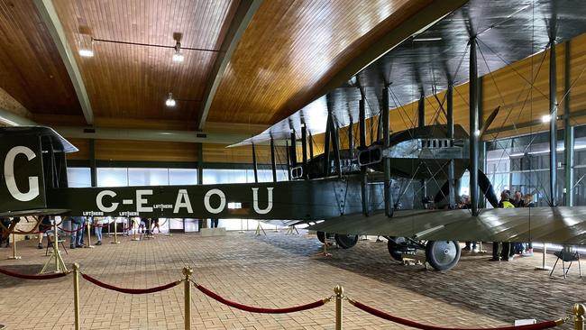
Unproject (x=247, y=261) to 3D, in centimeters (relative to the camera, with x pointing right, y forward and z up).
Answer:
(-108, 912, -230)

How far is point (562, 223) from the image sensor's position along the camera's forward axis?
14.1 ft

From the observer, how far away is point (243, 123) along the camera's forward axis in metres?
20.2

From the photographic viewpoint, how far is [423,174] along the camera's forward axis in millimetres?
8352

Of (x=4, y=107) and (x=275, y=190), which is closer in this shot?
(x=275, y=190)

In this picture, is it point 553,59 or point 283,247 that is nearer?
point 553,59

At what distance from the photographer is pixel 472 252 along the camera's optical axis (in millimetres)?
10383

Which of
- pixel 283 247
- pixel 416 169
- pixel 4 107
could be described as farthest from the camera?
pixel 4 107

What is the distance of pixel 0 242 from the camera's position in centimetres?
1243

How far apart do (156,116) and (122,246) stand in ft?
27.1

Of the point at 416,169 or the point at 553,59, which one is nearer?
the point at 553,59

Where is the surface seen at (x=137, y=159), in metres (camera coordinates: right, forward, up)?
(-7.72, 19.03, 0.29)

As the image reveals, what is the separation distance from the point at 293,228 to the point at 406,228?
34.8 feet

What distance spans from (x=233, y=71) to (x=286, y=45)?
3.04 meters

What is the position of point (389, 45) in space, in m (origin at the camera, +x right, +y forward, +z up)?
(2.75, 11.00, 3.43)

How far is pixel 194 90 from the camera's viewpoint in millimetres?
16141

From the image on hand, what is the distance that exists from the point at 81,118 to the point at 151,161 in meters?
3.71

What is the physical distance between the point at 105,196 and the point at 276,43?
685cm

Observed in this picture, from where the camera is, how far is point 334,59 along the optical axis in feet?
42.3

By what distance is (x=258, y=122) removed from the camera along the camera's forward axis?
64.9 feet

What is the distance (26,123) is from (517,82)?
17.4 metres

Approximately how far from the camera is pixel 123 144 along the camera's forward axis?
18891mm

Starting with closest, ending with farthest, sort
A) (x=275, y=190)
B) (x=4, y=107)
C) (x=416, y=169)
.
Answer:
(x=416, y=169), (x=275, y=190), (x=4, y=107)
